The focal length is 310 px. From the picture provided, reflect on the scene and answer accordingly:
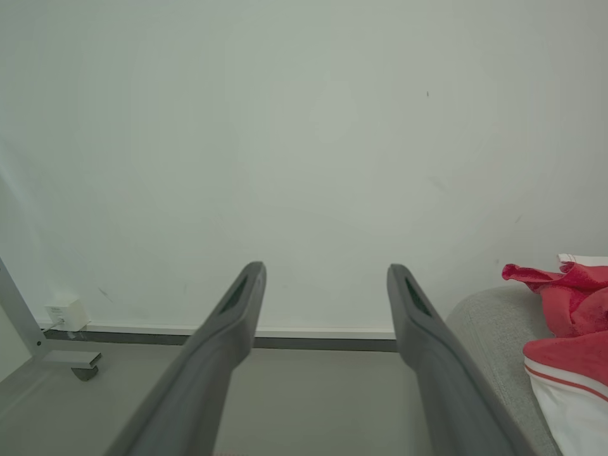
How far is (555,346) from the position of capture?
0.23 metres

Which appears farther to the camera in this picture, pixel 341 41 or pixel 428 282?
pixel 428 282

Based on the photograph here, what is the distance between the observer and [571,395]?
22.2cm

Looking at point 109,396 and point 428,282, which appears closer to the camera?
point 428,282

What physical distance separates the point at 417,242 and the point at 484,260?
0.15 m

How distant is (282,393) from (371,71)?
0.70 meters

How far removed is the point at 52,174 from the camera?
31.53 inches

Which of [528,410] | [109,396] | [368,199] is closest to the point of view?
[528,410]

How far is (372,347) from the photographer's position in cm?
77.3

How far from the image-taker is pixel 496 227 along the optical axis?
0.60m

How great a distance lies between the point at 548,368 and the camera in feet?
0.77

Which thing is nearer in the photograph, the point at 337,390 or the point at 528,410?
the point at 528,410

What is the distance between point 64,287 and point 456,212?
1089mm

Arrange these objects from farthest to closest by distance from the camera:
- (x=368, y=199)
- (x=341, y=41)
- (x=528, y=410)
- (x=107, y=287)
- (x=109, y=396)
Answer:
(x=107, y=287)
(x=109, y=396)
(x=368, y=199)
(x=341, y=41)
(x=528, y=410)

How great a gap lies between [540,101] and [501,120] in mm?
68

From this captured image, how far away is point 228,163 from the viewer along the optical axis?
0.68 m

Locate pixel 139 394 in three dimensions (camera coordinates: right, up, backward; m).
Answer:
(-0.396, -0.399, -0.734)

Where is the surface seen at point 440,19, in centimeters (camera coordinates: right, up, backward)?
(22.3, 34.1, -50.6)

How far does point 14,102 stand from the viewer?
752mm

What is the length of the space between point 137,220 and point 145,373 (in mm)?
411

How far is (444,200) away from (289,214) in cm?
32.8

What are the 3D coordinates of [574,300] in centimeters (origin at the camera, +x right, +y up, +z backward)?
(27.8, -7.3, -28.4)

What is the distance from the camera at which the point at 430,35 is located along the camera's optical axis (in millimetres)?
517
